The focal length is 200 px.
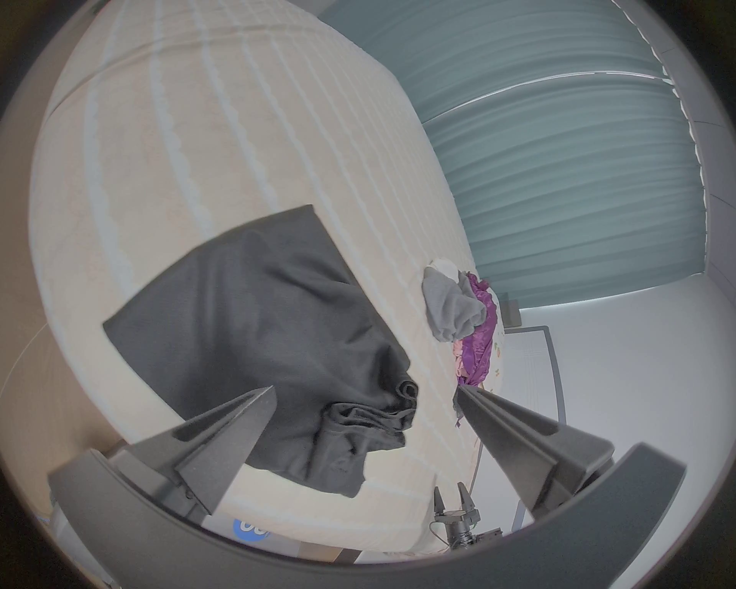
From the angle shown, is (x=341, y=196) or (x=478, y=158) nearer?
(x=341, y=196)

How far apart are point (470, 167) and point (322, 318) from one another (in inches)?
61.51

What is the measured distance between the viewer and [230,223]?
150 millimetres

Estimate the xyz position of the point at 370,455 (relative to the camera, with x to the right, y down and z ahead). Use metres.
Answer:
(0.005, 0.230, 0.239)

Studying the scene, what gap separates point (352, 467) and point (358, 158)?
47.7cm

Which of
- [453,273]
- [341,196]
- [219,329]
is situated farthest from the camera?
[453,273]

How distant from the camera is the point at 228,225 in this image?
0.15 metres

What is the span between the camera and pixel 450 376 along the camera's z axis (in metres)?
0.52

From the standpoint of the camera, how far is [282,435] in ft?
0.47

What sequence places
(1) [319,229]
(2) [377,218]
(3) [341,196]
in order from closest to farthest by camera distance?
(1) [319,229], (3) [341,196], (2) [377,218]

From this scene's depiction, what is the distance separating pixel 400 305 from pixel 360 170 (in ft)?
0.84

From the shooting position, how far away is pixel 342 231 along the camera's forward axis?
265mm

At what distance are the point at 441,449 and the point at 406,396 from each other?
0.38 meters

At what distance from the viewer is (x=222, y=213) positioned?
0.473 feet

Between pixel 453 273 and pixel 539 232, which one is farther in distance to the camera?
pixel 539 232

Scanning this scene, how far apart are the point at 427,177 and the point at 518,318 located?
140.6 centimetres

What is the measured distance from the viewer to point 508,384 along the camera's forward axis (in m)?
0.98

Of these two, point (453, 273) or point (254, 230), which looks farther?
point (453, 273)

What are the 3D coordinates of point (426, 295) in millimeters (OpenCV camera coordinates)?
(132, 1, 432)

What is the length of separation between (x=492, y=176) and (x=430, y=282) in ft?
4.26

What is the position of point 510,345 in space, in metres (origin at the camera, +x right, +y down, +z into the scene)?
(1.028, 0.362, 1.212)

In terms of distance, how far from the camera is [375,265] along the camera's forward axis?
31.2 cm

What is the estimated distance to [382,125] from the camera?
0.45 meters
